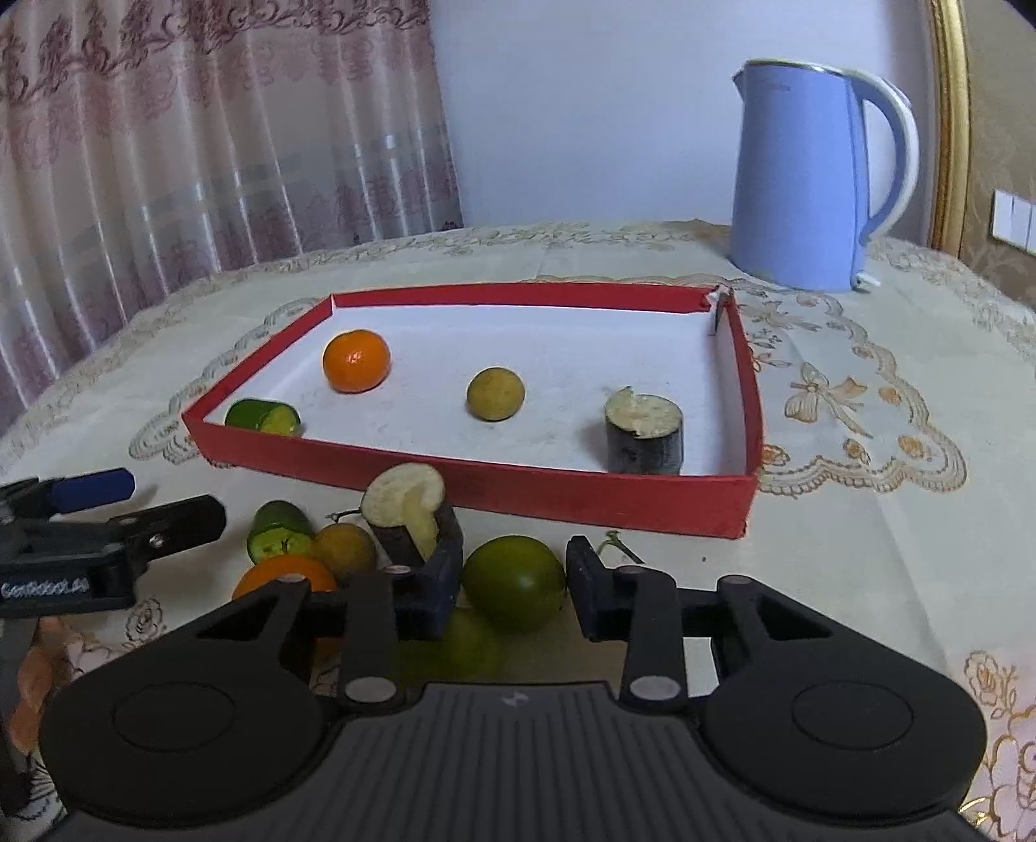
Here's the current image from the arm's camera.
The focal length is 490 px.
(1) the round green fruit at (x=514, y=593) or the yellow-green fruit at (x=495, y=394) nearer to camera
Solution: the round green fruit
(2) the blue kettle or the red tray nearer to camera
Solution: the red tray
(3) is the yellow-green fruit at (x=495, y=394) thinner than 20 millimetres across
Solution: no
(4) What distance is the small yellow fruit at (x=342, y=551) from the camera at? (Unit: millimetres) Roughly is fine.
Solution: 178 millimetres
